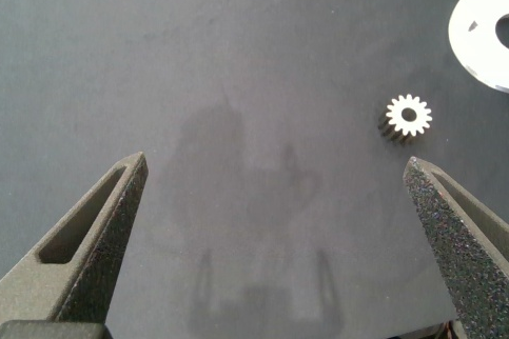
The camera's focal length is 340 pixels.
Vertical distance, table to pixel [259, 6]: 0 mm
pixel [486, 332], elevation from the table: 232 mm
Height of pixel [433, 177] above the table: 214 mm
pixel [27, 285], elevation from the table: 248 mm
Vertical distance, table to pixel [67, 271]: 245 mm
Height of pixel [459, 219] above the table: 229 mm
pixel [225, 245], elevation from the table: 0 mm
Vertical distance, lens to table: 321 mm
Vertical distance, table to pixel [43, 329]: 256 mm
